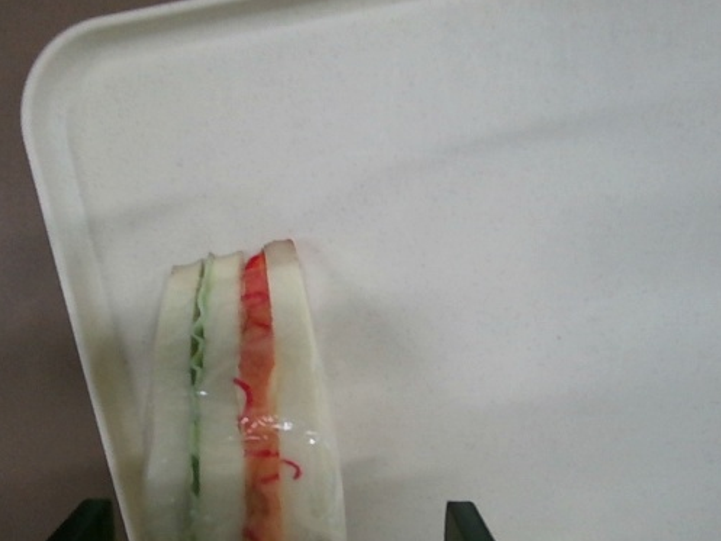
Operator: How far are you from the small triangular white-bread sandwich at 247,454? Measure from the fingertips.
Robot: 2.1 cm
